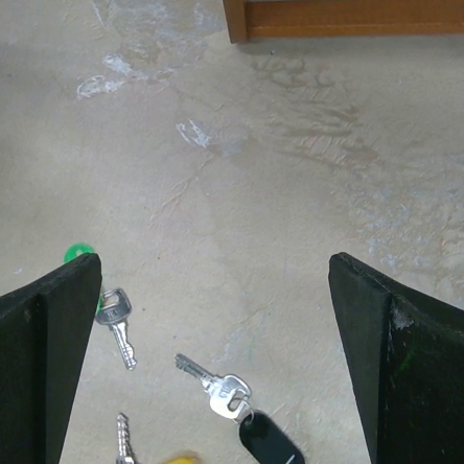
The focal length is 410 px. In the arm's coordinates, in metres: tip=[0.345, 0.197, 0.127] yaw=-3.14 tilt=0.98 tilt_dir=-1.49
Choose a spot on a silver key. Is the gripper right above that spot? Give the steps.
Silver key: pixel (116, 309)
Going straight down, the gripper lands at: (238, 258)
Error right in the image ≈ -0.080 m
Error up in the image ≈ -0.033 m
Image right, in the arm's axes = (cos(yaw), sin(yaw)) = (cos(-3.14), sin(-3.14)) = (-1.000, -0.002)
Image up, in the arm's axes = (-sin(yaw), cos(yaw)) = (0.002, -1.000)
Move = error right × image right + error up × image up = -0.080 × (-1.000, -0.002) + (-0.033) × (0.002, -1.000) = (0.080, 0.033) m
Target = tip + move = (0.345, 0.197) + (0.080, 0.033) = (0.425, 0.230) m
Distance to move = √(0.080² + 0.033²) = 0.087 m
Lined up (within 0.02 m)? 0.087 ≥ 0.02, so no
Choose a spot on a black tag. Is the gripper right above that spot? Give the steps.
Black tag: pixel (264, 440)
Going straight down, the gripper lands at: (238, 258)
Error right in the image ≈ 0.016 m
Error up in the image ≈ -0.112 m
Image right, in the arm's axes = (cos(yaw), sin(yaw)) = (cos(-3.14), sin(-3.14)) = (-1.000, -0.002)
Image up, in the arm's axes = (-sin(yaw), cos(yaw)) = (0.002, -1.000)
Move = error right × image right + error up × image up = 0.016 × (-1.000, -0.002) + (-0.112) × (0.002, -1.000) = (-0.016, 0.112) m
Target = tip + move = (0.345, 0.197) + (-0.016, 0.112) = (0.329, 0.309) m
Distance to move = √((-0.016)² + 0.112²) = 0.113 m
Lined up (within 0.02 m)? 0.113 ≥ 0.02, so no
